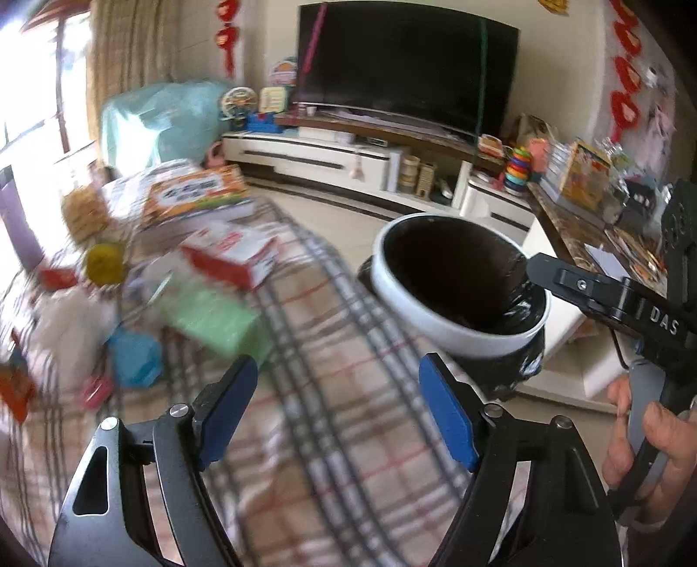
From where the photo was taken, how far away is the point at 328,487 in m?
0.13

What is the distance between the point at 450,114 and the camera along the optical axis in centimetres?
106.2

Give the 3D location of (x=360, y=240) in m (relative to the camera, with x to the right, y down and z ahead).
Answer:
(0.112, -0.213, 1.213)

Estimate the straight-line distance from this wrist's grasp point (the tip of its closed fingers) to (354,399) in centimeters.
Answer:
6.1

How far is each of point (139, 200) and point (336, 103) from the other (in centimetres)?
134.0

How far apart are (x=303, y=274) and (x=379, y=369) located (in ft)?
0.35

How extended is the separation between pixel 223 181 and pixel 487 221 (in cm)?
122.3

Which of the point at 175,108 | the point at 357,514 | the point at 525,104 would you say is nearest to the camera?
the point at 357,514

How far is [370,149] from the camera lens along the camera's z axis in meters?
1.26

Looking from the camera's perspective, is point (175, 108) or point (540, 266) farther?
point (175, 108)

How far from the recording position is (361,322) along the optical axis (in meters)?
0.21

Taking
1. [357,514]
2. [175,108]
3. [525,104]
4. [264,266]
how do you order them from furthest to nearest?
1. [175,108]
2. [525,104]
3. [264,266]
4. [357,514]

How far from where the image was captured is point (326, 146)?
131.1 centimetres

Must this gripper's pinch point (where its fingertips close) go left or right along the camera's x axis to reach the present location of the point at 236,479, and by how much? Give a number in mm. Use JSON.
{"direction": "left", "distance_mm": 61}

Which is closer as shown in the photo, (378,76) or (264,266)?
(264,266)

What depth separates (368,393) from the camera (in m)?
0.18

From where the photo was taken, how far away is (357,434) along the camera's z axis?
0.15 metres

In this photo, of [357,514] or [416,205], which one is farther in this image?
[416,205]

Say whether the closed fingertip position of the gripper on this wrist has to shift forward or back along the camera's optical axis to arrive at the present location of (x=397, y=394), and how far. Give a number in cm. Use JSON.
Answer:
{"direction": "forward", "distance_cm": 4.3}

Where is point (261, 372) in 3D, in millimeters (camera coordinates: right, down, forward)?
(-54, 63, 187)

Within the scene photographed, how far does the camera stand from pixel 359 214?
137.7 centimetres

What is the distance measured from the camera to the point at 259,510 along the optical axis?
4.40 inches

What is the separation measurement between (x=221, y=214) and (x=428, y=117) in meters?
1.30

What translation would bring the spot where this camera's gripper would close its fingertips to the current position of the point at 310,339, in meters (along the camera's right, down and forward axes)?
(-0.019, 0.006, 0.077)

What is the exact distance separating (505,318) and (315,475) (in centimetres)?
28.9

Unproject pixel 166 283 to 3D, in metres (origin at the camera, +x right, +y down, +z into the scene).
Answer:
(-0.127, -0.003, 0.174)

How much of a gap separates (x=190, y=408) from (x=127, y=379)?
0.13m
